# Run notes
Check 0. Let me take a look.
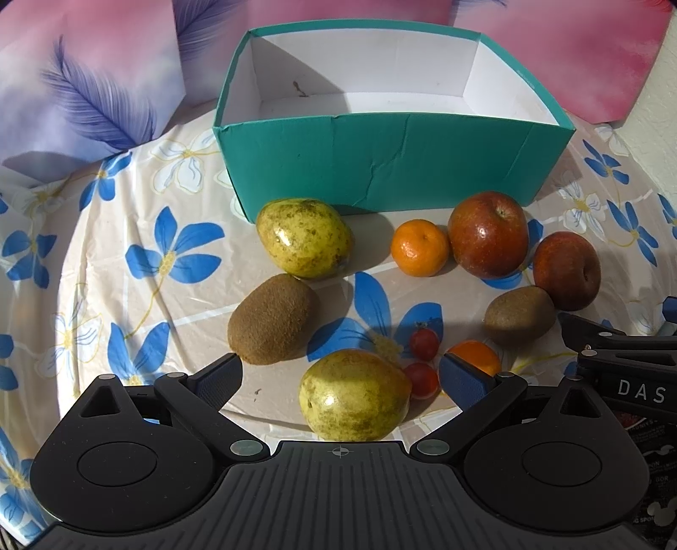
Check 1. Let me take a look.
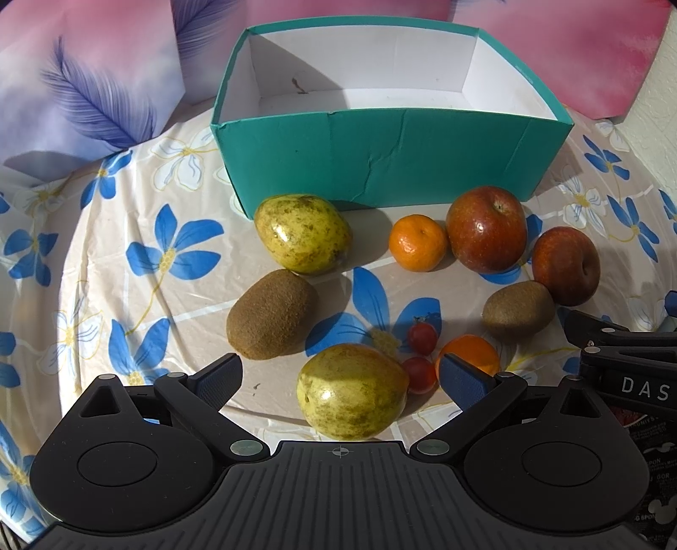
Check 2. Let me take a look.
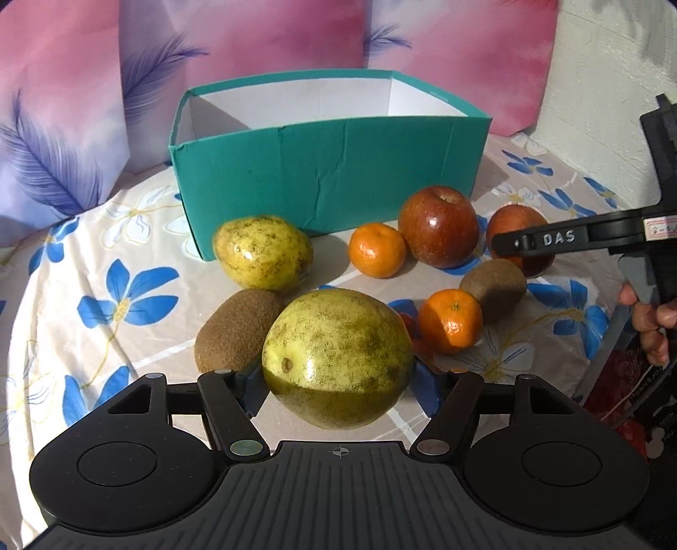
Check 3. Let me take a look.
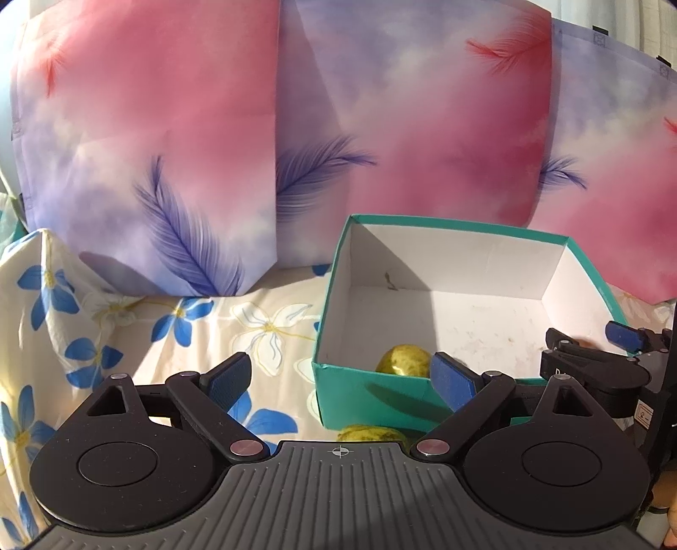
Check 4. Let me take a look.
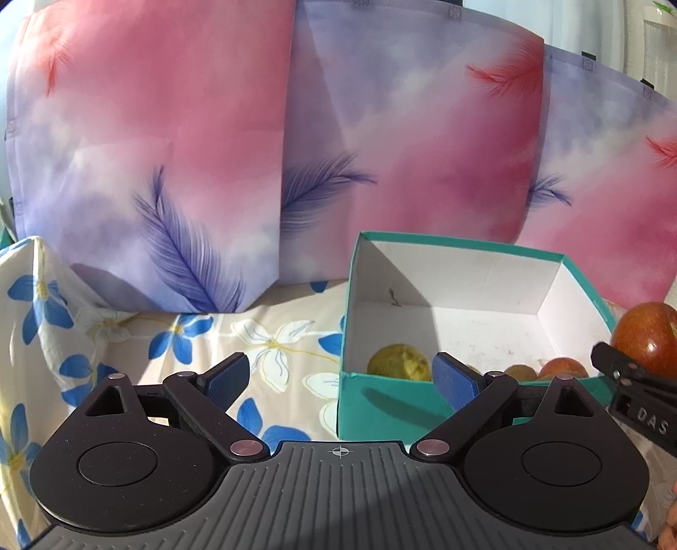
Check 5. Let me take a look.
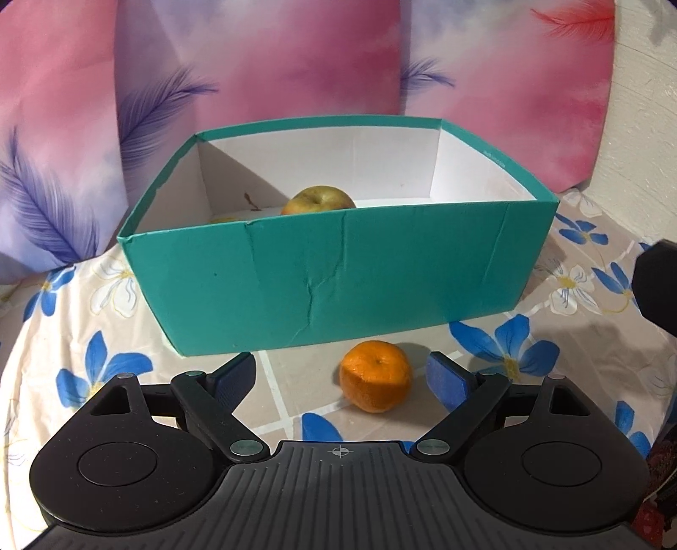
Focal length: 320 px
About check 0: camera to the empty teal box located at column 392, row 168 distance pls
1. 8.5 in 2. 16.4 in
1
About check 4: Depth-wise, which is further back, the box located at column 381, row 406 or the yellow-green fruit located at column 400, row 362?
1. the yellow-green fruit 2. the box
1
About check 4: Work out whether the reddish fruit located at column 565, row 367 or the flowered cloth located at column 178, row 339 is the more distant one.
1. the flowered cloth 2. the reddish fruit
1
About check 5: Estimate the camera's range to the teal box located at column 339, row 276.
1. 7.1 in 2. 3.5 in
1
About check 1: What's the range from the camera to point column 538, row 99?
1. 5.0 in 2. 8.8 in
2
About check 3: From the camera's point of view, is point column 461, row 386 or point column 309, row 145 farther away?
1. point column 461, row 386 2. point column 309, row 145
2
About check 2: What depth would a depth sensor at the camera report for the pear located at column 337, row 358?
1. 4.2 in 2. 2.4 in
1
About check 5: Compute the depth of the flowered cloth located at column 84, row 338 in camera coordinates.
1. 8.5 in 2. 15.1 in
1
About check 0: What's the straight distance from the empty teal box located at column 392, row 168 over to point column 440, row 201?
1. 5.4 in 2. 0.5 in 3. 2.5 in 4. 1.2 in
3
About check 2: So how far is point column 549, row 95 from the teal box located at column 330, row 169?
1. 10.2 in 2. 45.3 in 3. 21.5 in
3
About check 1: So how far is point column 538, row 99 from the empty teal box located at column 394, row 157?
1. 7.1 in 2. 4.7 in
1
